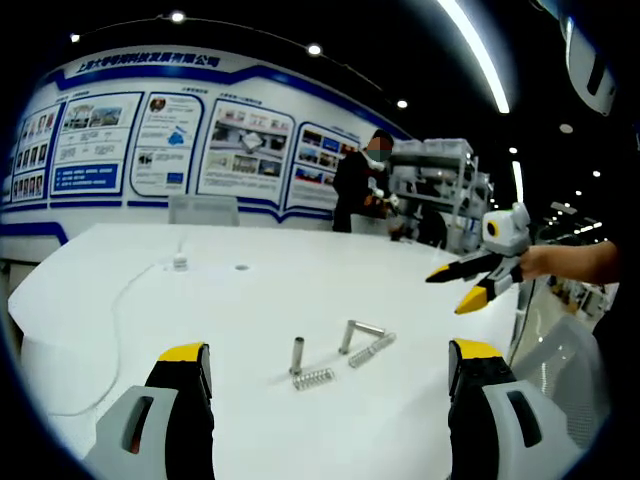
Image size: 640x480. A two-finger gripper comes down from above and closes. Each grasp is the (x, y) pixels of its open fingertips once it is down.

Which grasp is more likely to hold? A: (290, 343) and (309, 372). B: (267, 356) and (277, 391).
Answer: A

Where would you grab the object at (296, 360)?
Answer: [[284, 348], [311, 366]]

